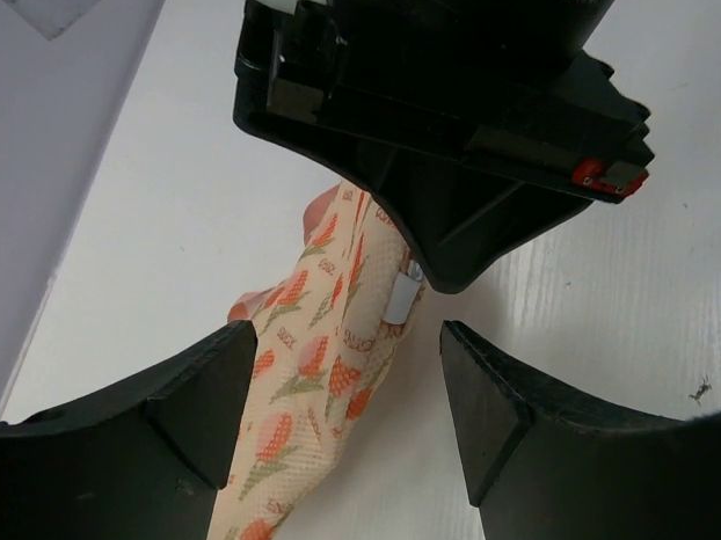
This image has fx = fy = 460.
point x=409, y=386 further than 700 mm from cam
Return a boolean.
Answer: false
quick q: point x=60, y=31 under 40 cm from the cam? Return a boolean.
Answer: false
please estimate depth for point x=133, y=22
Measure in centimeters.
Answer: 59.6 cm
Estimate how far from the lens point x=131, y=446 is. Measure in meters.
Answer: 0.072 m
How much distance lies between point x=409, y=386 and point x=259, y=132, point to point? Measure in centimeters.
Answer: 25.0 cm
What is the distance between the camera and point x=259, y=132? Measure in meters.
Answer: 0.103 m
